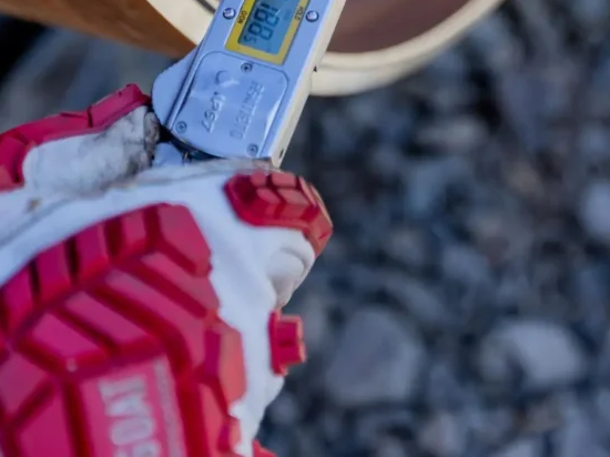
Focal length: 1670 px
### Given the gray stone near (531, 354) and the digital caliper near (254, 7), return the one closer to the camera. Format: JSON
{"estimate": "digital caliper"}

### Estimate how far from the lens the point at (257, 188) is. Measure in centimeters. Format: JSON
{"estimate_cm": 37.7}

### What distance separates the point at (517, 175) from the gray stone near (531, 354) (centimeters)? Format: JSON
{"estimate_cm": 10.2}

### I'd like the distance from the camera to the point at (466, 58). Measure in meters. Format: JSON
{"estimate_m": 0.873}

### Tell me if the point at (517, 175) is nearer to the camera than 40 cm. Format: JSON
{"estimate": false}

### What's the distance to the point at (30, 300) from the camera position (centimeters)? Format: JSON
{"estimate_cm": 35.5}

